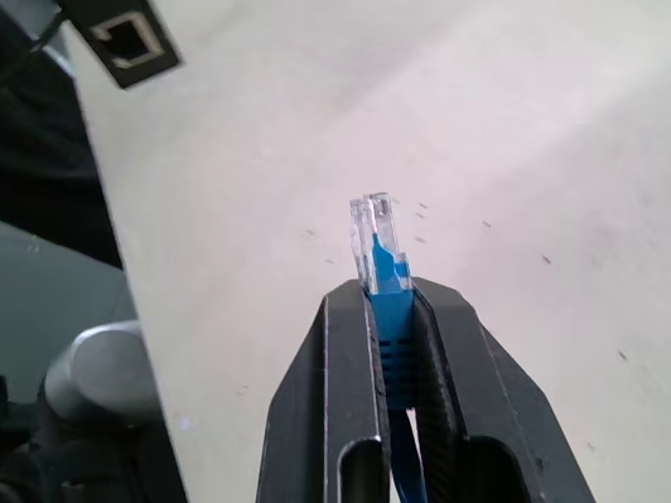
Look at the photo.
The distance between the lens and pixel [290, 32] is 0.27 metres.
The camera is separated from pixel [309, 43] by 0.26 metres.
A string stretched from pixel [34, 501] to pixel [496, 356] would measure 0.37 metres.
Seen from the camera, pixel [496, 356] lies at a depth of 0.07 metres.
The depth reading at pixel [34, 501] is 0.32 metres.
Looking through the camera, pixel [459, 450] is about 0.06 metres away.
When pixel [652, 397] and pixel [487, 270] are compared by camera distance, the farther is pixel [487, 270].
